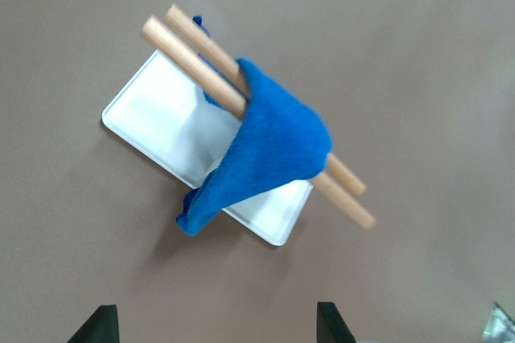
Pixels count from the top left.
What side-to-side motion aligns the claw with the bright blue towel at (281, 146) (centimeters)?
right 4.0
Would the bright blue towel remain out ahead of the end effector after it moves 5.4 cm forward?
yes
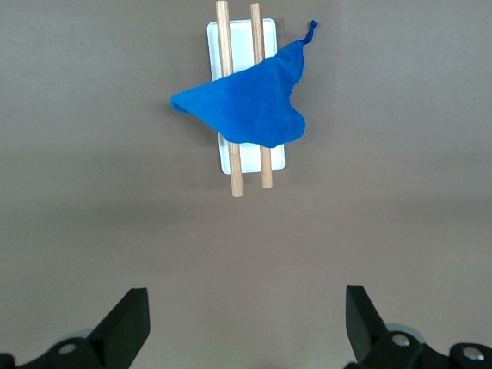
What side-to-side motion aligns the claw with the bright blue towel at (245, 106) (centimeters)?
left 2.0
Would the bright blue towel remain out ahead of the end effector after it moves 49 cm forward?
no
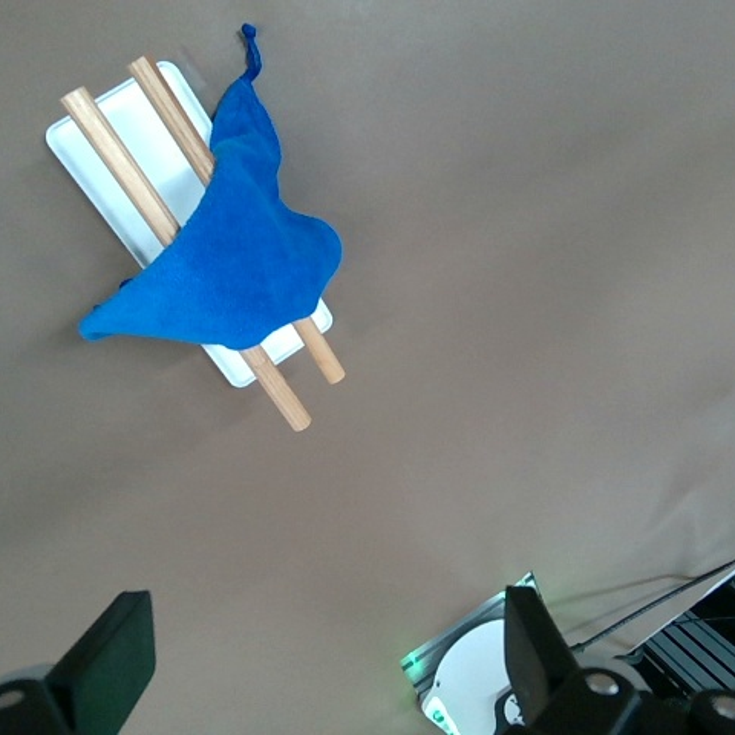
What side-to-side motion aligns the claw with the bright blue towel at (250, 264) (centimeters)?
left 6.3
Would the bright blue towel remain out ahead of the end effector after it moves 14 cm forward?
yes
